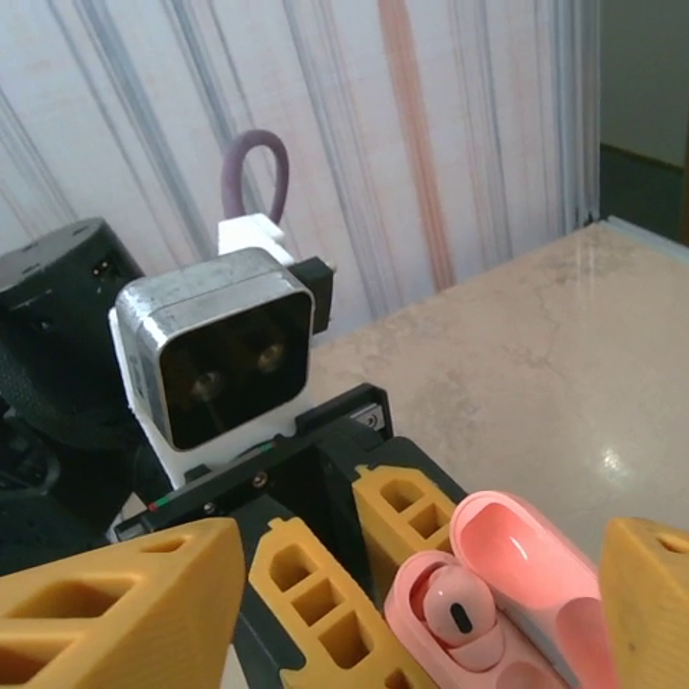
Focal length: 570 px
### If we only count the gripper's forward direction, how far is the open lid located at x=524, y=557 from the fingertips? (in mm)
25 millimetres

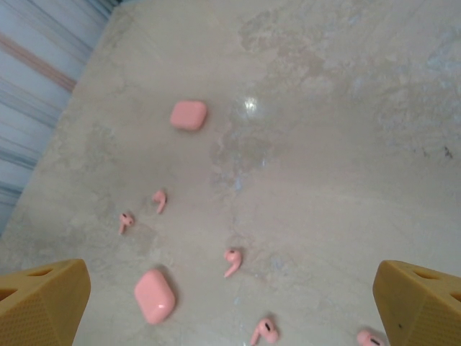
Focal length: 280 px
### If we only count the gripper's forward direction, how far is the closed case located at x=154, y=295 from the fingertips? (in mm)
164 millimetres

